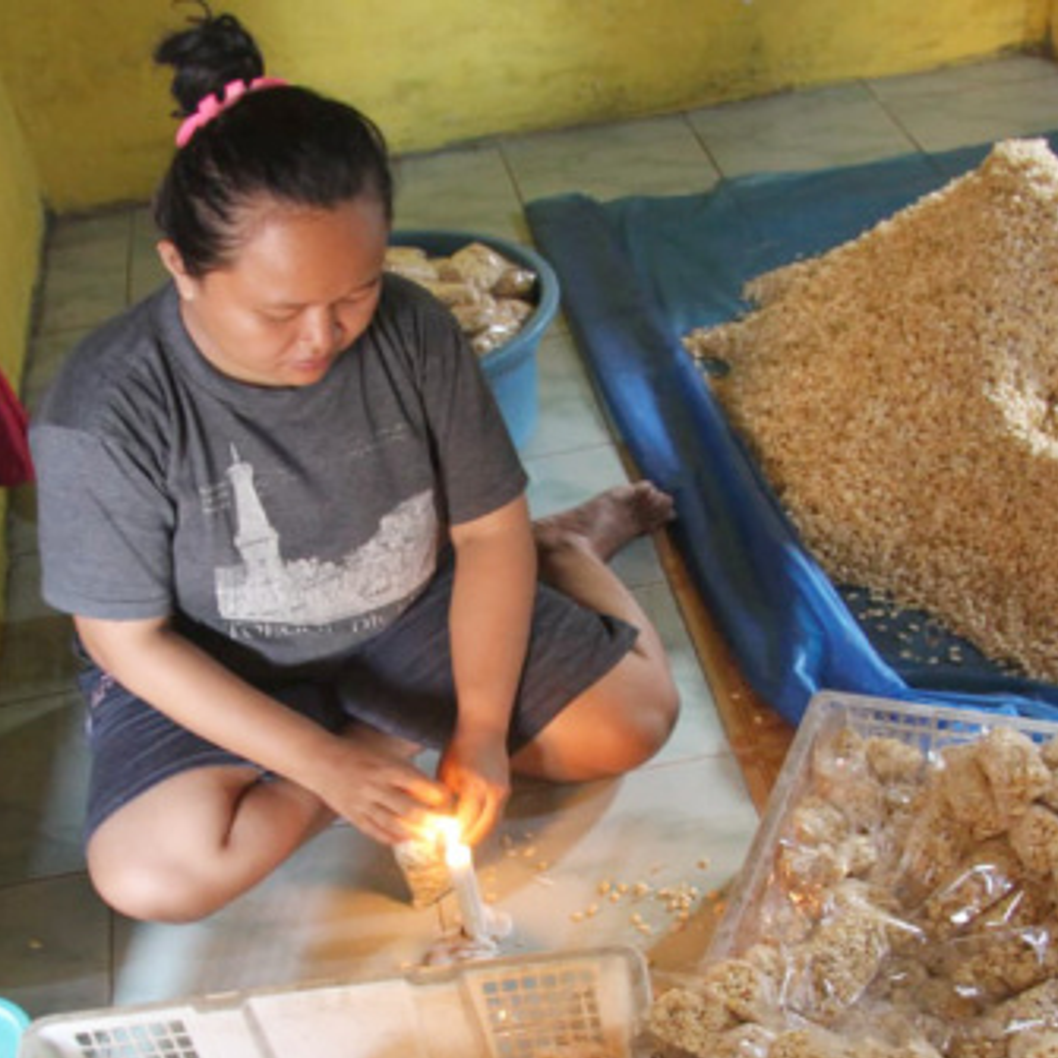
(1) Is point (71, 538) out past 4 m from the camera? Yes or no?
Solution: no
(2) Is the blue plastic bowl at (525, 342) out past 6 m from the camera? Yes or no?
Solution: no
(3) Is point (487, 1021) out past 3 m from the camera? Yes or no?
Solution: no
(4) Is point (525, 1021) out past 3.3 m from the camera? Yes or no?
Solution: no
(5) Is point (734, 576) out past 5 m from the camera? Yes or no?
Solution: no
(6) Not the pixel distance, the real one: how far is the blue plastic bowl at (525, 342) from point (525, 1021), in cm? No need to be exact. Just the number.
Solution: 112
